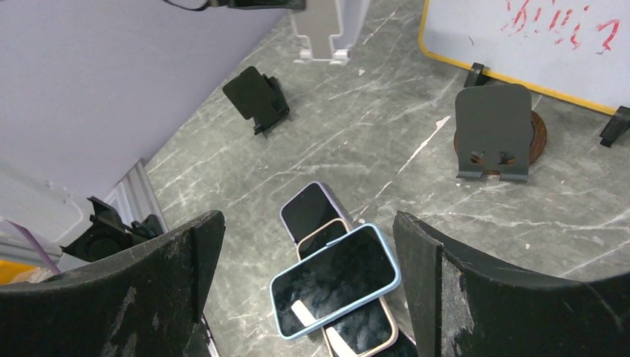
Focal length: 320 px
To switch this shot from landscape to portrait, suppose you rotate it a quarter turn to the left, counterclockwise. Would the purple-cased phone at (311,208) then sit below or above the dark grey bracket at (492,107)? Below
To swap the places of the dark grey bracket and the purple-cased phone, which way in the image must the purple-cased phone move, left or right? Right
